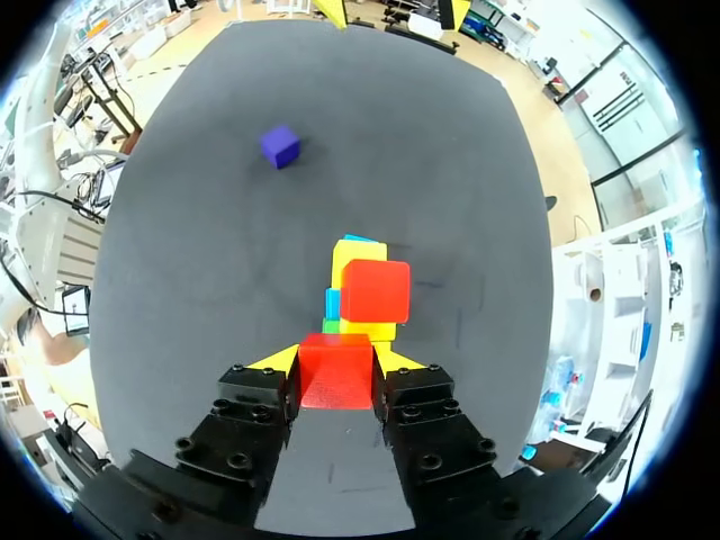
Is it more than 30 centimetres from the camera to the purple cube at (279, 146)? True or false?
false
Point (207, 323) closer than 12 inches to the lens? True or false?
true
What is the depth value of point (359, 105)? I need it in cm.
27.0 centimetres
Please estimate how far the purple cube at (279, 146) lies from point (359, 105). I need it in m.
0.142 metres
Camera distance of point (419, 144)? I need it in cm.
27.2 centimetres
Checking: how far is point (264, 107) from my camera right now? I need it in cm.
24.9 centimetres
